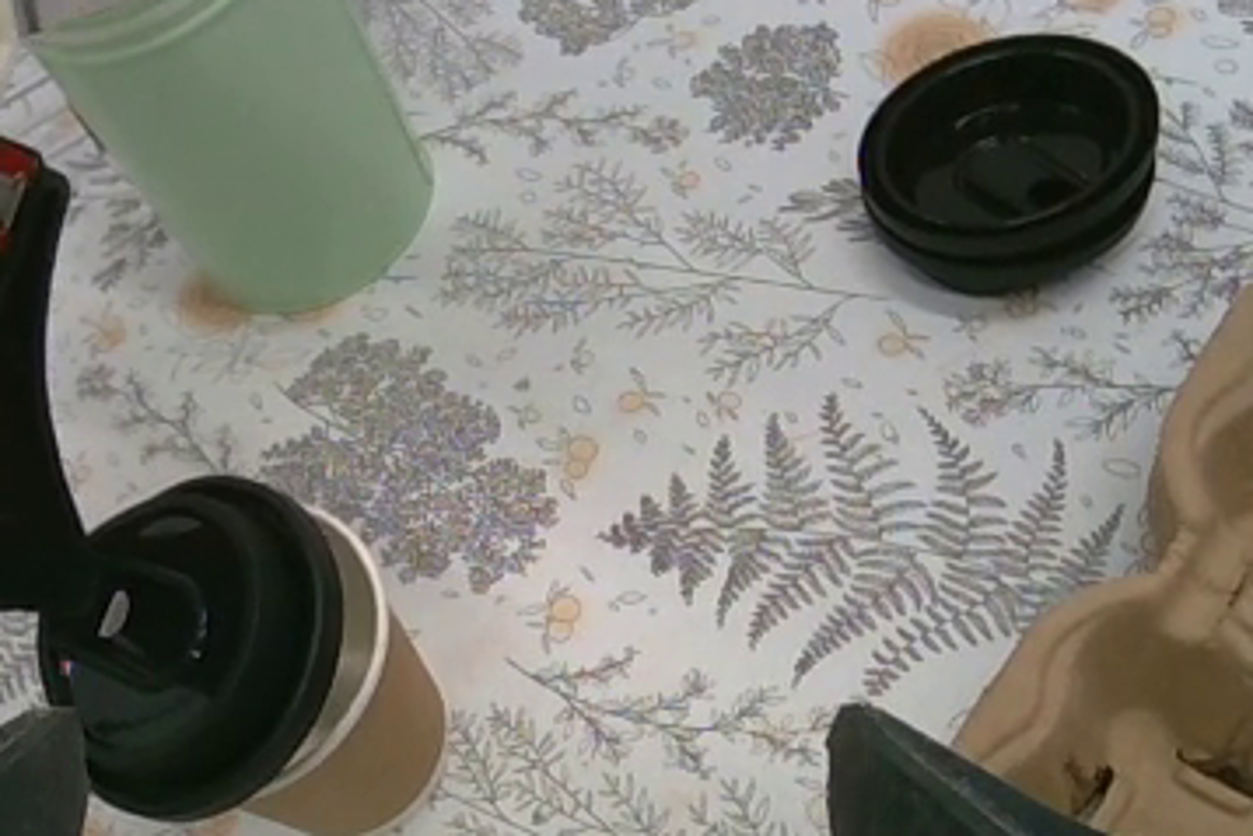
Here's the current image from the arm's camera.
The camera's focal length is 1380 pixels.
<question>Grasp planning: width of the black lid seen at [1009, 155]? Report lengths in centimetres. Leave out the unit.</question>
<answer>8.7</answer>
